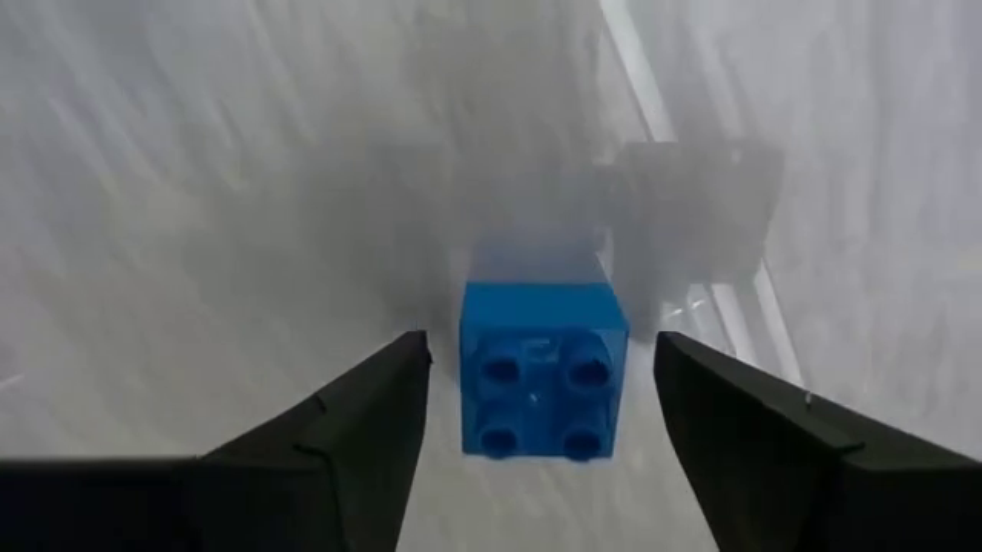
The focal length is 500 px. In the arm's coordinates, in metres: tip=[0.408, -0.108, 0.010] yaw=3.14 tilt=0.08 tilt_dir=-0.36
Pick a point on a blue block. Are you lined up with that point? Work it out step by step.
Blue block: pixel (540, 368)
Where the gripper would land: (541, 363)
Gap right in the picture ≈ 0.000 m
Gap up in the picture ≈ 0.005 m
Picture right, in the arm's axes = (cos(yaw), sin(yaw)) = (cos(3.14), sin(3.14)) = (-1.000, 0.002)
Picture up, in the arm's axes = (-sin(yaw), cos(yaw)) = (-0.002, -1.000)
Move = gap right × picture right + gap up × picture up = 0.000 × (-1.000, 0.002) + 0.005 × (-0.002, -1.000) = (0.000, -0.005) m
Goal = tip + move = (0.408, -0.108) + (0.000, -0.005) = (0.408, -0.113) m
Distance to move = √(0.000² + (-0.005)²) = 0.005 m
Lined up (within 0.02 m)? 0.005 < 0.02, so yes
